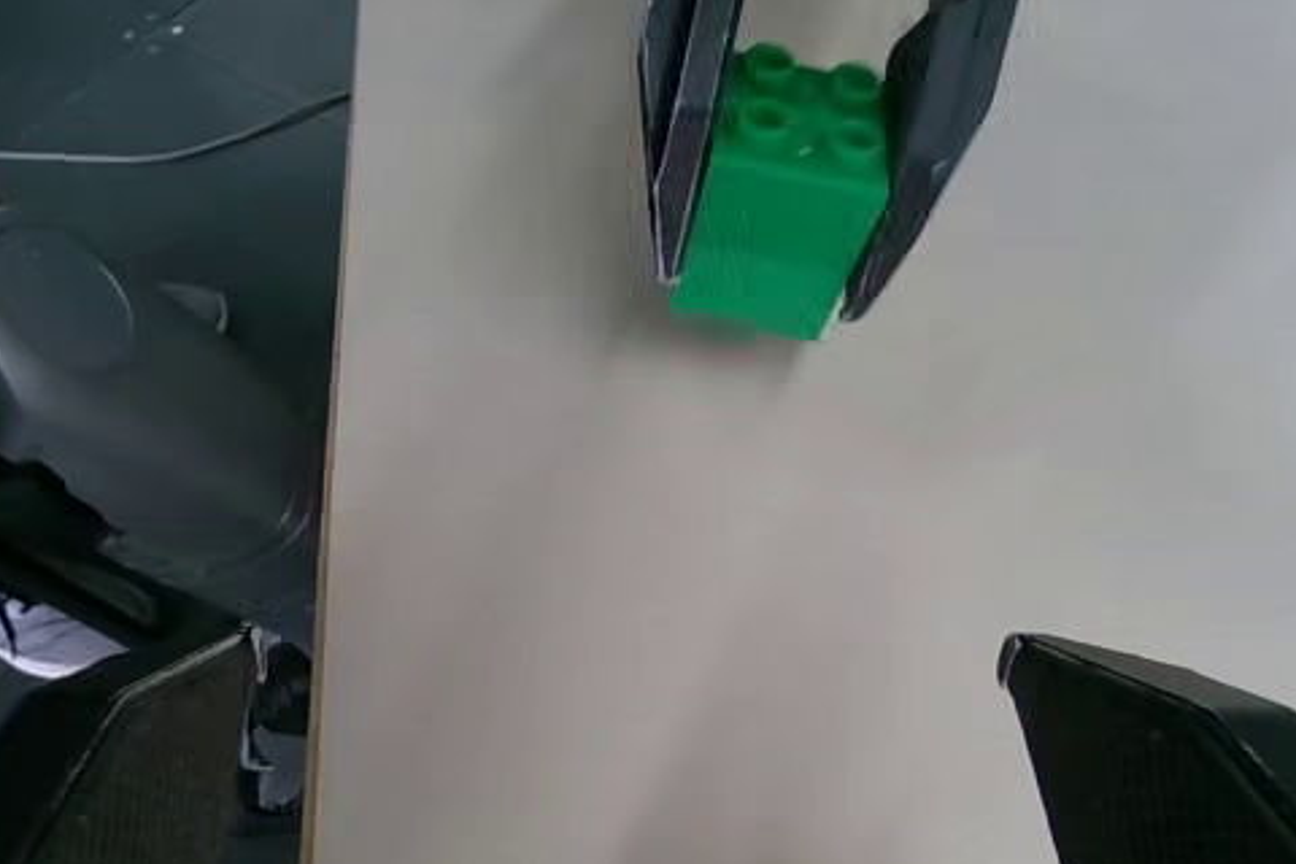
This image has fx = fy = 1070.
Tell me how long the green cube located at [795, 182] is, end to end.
Approximately 4.3 cm.

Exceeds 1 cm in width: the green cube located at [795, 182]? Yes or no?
Yes.

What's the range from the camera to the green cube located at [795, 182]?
Approximately 16.1 cm.

